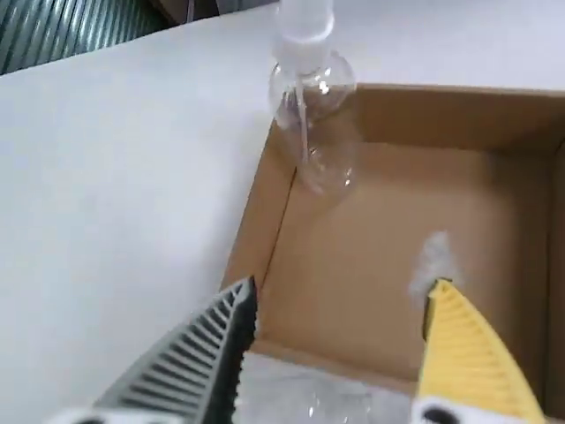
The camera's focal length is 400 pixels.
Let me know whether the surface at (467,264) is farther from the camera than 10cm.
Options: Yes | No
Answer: Yes
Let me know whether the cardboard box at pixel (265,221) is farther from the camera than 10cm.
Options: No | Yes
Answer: Yes
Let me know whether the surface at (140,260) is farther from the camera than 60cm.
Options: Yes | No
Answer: No
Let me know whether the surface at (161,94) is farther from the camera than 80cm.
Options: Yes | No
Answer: No
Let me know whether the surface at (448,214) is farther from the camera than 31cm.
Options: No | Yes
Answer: No
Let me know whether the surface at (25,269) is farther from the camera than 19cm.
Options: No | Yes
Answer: Yes
